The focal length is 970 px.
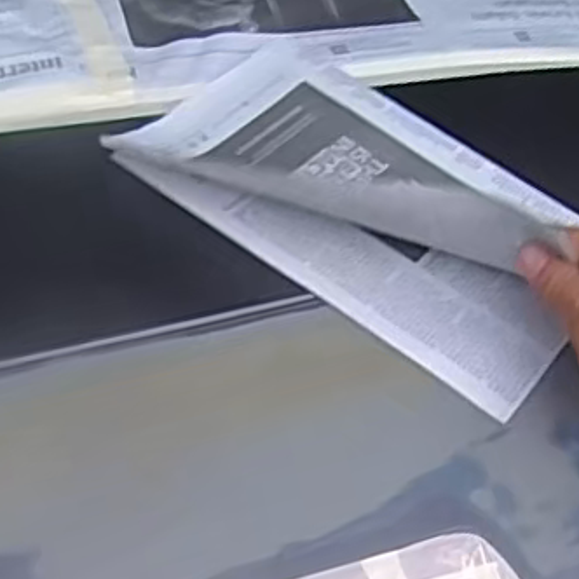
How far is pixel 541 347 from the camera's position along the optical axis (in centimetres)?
53.4

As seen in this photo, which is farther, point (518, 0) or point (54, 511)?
point (518, 0)

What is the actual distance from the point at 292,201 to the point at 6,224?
0.547 feet

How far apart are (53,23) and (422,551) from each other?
433 mm

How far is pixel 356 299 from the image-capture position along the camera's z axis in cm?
55.2

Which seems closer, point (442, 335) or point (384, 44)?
point (442, 335)

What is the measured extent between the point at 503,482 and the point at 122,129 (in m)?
0.308

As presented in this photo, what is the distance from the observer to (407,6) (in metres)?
0.752

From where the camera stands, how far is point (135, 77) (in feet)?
2.143

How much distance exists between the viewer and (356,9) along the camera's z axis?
0.737m

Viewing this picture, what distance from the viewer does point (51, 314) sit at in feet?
1.872

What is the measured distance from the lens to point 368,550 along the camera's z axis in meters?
0.466

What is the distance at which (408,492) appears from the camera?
1.591 ft

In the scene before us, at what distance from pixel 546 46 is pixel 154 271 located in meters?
0.374

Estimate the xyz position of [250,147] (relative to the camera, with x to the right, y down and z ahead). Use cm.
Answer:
(-2.4, -9.0, 61.1)

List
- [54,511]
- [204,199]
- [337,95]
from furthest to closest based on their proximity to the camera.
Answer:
[337,95]
[204,199]
[54,511]

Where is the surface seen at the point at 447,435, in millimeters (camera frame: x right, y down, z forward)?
(82, 75, 506)

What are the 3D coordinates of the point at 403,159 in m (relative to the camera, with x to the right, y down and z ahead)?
(0.074, -0.085, 0.623)

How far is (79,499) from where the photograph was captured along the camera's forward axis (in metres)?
0.458

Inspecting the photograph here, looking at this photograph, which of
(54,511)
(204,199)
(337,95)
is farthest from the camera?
(337,95)

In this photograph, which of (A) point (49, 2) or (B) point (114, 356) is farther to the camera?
(A) point (49, 2)

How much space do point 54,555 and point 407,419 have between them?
0.181 meters

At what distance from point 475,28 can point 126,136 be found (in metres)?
0.308
